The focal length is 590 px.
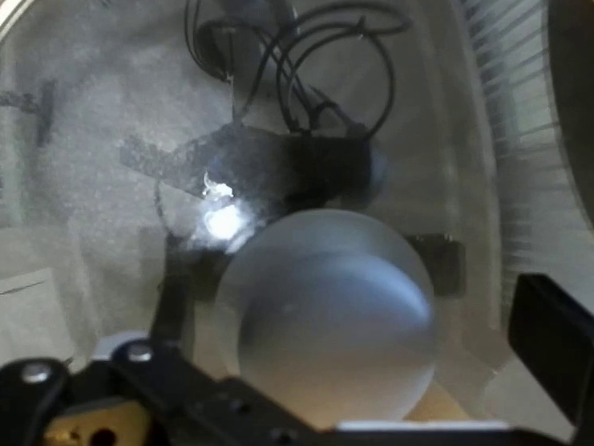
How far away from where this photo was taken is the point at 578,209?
0.218m

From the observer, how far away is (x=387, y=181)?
21.3cm

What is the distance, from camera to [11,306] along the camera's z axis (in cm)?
20.3

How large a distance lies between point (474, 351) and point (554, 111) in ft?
0.294

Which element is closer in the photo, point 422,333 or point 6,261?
point 422,333

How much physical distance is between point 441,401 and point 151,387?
0.503ft

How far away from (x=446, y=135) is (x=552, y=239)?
5.4 cm

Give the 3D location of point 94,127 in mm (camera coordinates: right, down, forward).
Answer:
(-68, -32, 194)

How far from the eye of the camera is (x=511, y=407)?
22.8 cm

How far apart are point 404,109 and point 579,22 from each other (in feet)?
0.199

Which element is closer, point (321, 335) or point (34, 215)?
point (321, 335)

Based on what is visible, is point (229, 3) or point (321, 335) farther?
point (229, 3)

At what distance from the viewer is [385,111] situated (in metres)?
0.207

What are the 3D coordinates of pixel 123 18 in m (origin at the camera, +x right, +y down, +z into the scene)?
(-0.057, -0.066, 0.189)

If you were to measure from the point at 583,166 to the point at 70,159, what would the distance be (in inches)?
6.96

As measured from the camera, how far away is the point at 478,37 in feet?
0.673

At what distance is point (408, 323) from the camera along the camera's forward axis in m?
0.167

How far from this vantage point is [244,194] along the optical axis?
207mm

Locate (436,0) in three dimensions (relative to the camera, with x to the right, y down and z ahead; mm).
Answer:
(46, -73, 202)

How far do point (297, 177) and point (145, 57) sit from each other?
0.215 feet

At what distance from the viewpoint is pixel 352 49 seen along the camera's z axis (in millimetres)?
202
